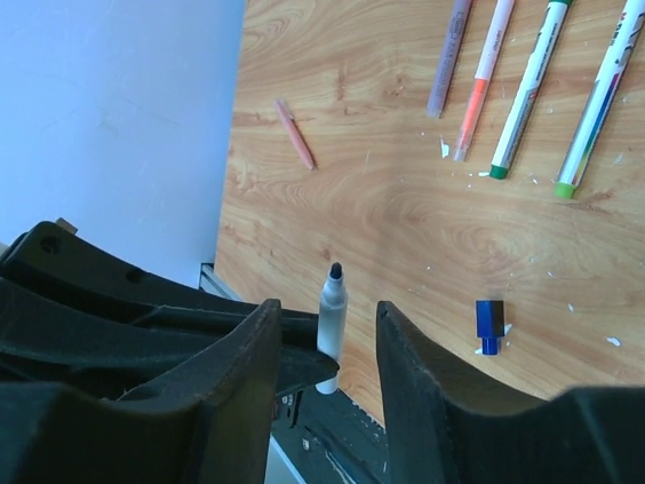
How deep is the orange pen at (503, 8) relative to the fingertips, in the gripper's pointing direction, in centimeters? 20.8 centimeters
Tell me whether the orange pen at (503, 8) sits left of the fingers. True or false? false
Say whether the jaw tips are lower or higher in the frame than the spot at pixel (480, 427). higher
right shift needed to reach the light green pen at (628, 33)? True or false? true
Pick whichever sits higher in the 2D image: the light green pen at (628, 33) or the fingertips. the light green pen at (628, 33)
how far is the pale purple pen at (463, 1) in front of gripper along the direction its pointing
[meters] 0.240 meters
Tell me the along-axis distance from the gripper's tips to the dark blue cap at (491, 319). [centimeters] 5.9 centimeters
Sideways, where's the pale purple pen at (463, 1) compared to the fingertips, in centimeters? 9.6 centimeters right
